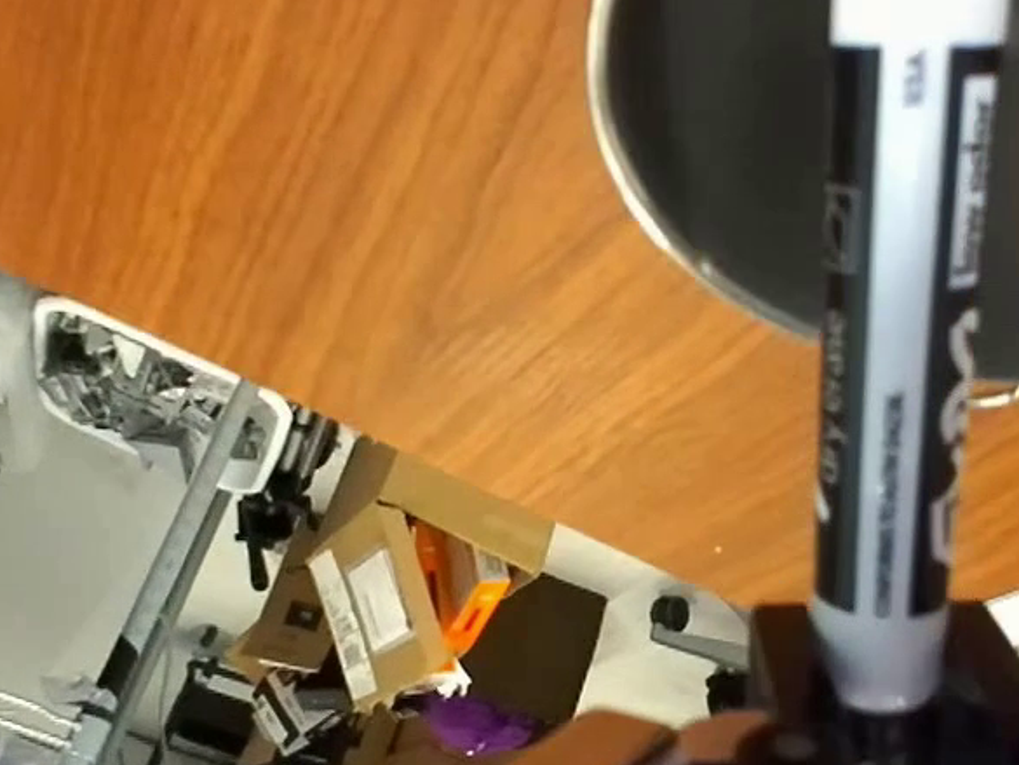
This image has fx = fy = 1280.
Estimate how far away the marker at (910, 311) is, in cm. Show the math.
Actual size ≈ 1.6 cm
Edges: (825, 305), (978, 316)
Size in pixels = √((978 − 825)² + (316 − 305)²) = 153 px
Depth = focal length × actual size ÷ size in pixels = 1280 × 1.6 ÷ 153 = 13.4 cm
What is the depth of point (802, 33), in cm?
20.7
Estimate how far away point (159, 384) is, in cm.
150.7
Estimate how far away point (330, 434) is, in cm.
179.1
